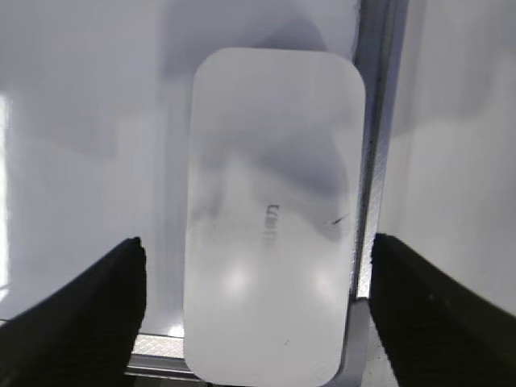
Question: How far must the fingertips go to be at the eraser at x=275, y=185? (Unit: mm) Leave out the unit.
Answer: 31

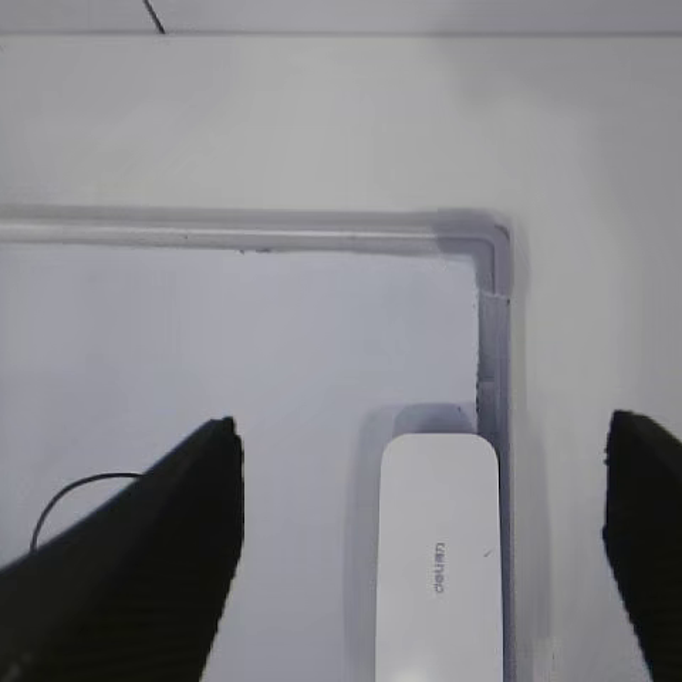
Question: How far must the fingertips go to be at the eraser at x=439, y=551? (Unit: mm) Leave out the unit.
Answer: 281

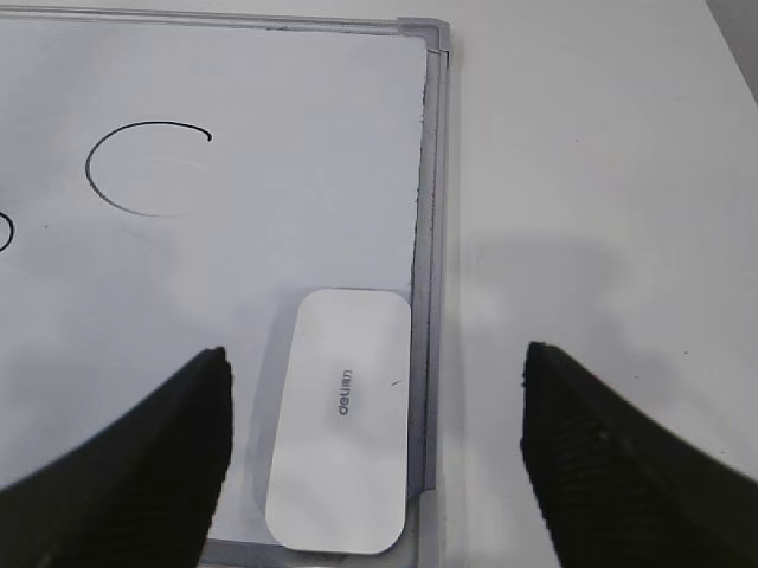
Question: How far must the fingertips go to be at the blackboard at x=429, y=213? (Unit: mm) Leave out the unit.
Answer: 281

